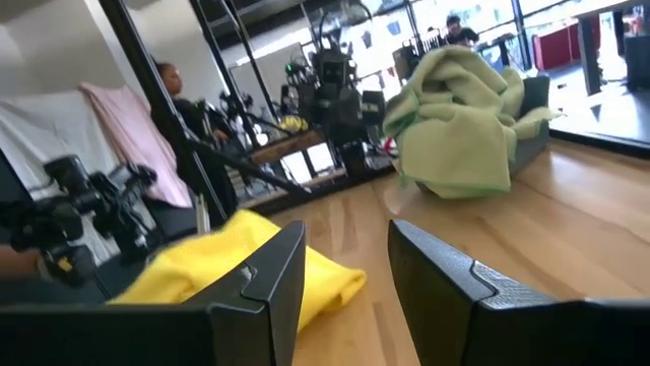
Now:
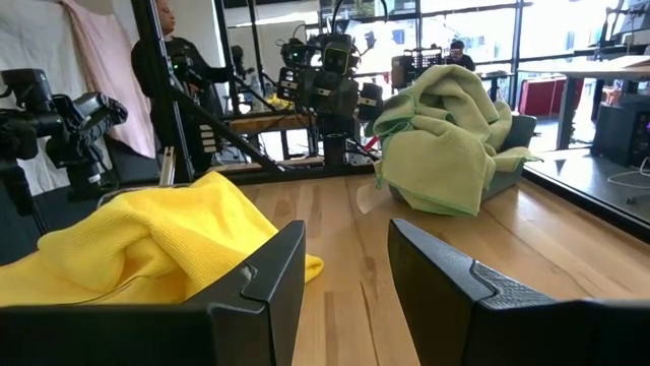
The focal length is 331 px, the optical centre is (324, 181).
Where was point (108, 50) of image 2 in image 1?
[128, 119]
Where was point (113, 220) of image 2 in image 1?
[157, 279]
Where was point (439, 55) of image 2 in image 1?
[438, 36]
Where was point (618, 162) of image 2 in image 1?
out of view
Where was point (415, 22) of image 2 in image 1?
[406, 10]
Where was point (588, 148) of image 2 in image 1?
[624, 86]
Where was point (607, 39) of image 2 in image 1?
out of view
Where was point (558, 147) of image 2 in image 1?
[589, 93]
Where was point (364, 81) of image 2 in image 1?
[365, 86]
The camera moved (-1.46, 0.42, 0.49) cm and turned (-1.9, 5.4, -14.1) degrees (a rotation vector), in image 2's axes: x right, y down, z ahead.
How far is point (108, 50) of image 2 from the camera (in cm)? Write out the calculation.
In image 1: (128, 119)
Lens distortion: small
Corrected for the turn = (128, 119) rotated by (1.9, -5.4, 14.1) degrees = (106, 50)
Parallax in x = 106 − 108 = -2 px, too small to triangulate
Depth by eye ≈ 323.8 cm
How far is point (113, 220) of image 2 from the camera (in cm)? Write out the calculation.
In image 1: (157, 279)
Lens distortion: small
Corrected for the turn = (157, 279) rotated by (1.9, -5.4, 14.1) degrees = (99, 223)
Parallax in x = 99 − 113 = -14 px
Pixels from centre = 99 − 324 = -225 px
Depth = (focal length × move right − pixels from centre × move ahead) ÷ parallax = (331 × (-1.46) − (-225) × 0.49) ÷ (-14) = (-483.26 − (-110.25)) ÷ (-14) = -373.01 ÷ (-14) = 26.6 cm
